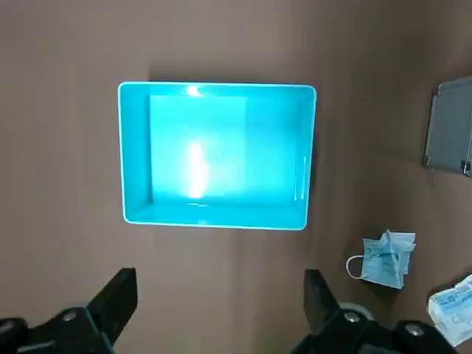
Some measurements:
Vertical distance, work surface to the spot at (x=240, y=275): 0.000 m
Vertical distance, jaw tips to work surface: 0.430 m
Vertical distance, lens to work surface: 0.574 m
